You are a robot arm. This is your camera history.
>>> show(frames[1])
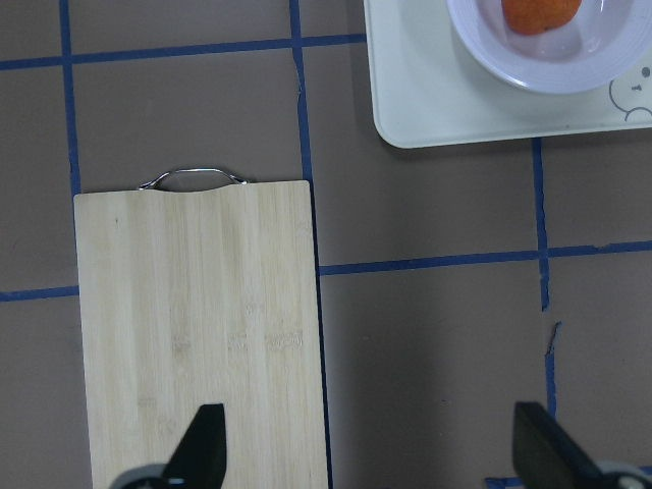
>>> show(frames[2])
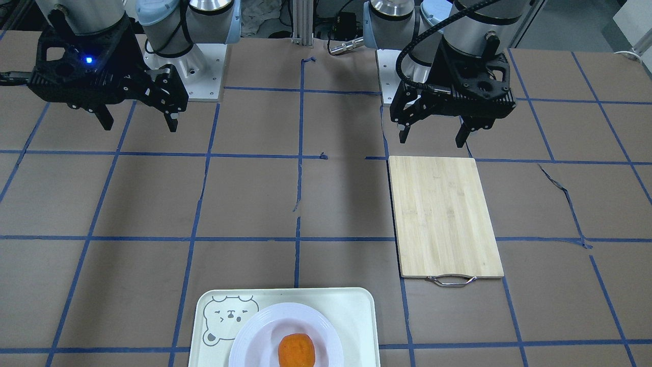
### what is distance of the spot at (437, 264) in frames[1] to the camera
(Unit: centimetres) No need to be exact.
50 centimeters

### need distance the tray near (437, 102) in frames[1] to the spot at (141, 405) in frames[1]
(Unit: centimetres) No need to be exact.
44 centimeters

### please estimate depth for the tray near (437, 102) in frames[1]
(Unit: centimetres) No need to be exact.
49 centimeters

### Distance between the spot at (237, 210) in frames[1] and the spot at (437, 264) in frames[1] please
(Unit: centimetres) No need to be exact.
22 centimeters

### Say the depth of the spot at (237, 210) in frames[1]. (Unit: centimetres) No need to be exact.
48 centimeters

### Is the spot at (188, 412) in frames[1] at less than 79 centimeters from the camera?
yes

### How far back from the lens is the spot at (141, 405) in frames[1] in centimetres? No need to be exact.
48 centimeters

